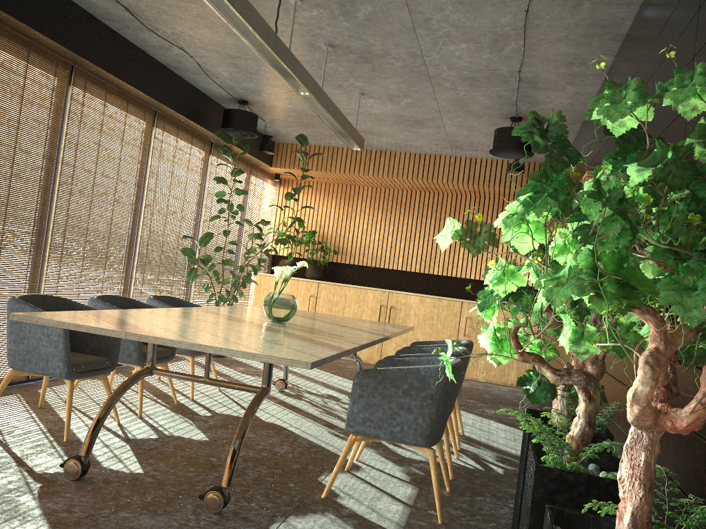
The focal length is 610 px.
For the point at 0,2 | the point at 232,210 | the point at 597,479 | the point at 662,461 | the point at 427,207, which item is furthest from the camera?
the point at 427,207

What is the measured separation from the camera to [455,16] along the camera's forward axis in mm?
4747

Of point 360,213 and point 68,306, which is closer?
point 68,306

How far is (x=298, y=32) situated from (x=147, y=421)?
359 cm

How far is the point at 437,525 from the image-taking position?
359cm

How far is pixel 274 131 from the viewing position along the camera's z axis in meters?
9.54

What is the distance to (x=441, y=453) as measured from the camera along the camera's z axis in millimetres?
4140

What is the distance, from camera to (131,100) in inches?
267

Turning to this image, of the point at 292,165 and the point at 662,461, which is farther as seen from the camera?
the point at 292,165

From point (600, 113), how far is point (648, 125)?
257cm

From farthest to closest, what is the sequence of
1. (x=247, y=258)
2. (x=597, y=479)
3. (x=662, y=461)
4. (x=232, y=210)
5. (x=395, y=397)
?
(x=247, y=258) → (x=232, y=210) → (x=395, y=397) → (x=662, y=461) → (x=597, y=479)

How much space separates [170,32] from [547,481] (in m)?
5.48

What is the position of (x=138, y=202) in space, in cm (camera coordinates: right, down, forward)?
(-250, -72, 715)

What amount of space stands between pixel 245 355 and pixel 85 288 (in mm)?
3967

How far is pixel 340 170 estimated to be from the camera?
10.00 meters

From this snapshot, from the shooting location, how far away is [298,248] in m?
11.3

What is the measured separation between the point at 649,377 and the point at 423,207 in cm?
989

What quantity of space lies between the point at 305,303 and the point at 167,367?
5043mm

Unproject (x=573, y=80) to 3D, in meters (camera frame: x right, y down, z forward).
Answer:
(2.08, -1.73, 5.77)

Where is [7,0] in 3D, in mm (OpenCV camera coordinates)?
(-2673, -2048, 4737)

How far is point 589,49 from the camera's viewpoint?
5.02 m

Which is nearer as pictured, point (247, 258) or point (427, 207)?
point (247, 258)

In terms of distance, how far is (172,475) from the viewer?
3845mm
